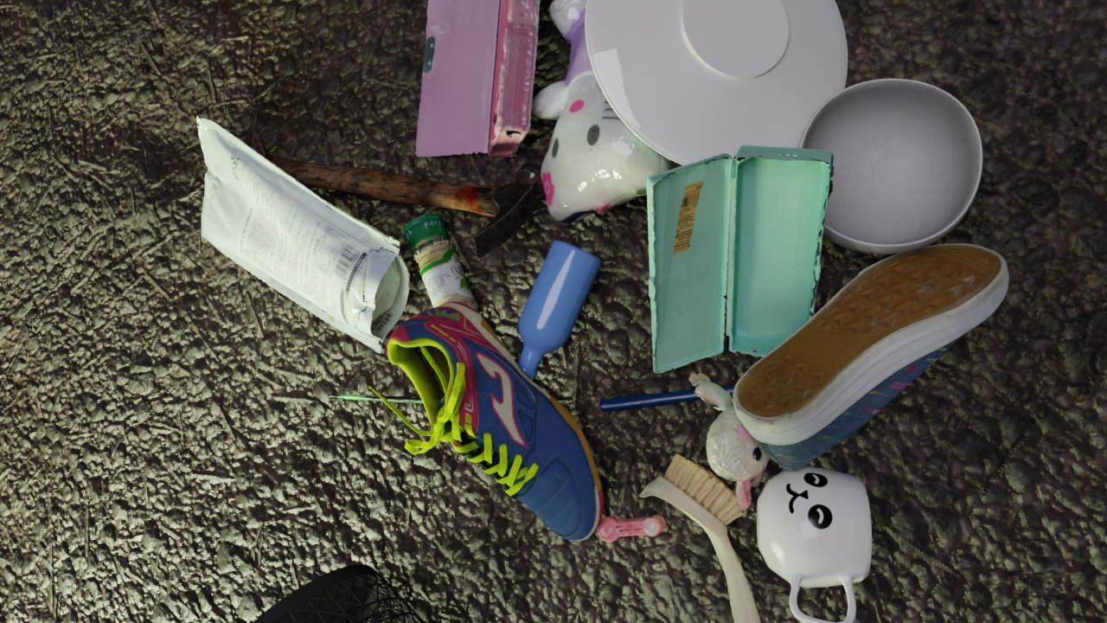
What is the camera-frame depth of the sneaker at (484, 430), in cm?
67.8
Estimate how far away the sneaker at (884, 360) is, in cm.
60.1
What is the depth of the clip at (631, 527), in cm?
68.5
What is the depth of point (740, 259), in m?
0.58
